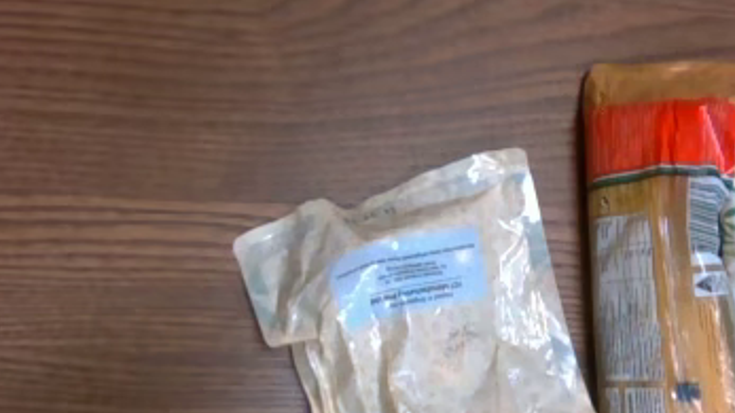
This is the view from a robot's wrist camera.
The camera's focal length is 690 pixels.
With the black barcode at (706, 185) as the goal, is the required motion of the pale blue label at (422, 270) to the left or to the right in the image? right
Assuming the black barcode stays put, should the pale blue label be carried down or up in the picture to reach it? up
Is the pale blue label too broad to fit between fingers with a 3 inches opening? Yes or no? No.
